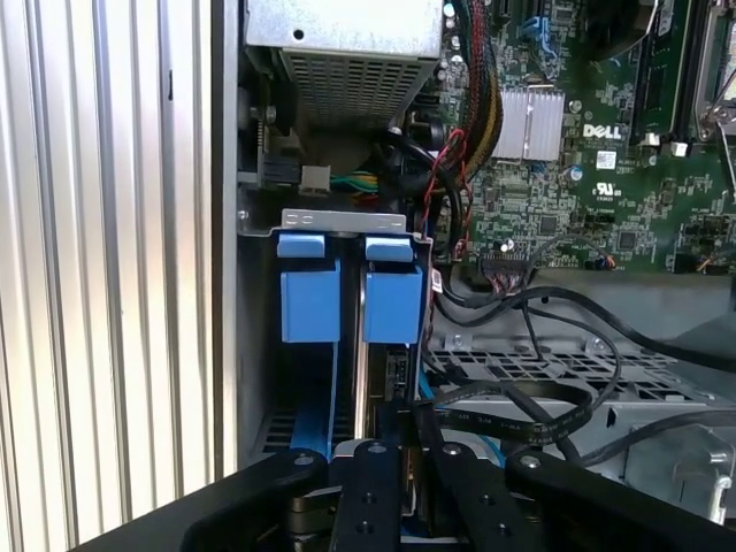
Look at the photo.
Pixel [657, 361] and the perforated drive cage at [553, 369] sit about 80 mm from each other.
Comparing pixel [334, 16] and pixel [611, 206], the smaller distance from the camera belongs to pixel [334, 16].
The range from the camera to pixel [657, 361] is 309 mm.
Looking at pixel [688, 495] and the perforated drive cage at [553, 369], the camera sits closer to pixel [688, 495].
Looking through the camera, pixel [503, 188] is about 301 mm away.
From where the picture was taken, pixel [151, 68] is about 295 mm away.
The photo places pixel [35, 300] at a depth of 307 mm.
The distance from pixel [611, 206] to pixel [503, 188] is 79 mm.
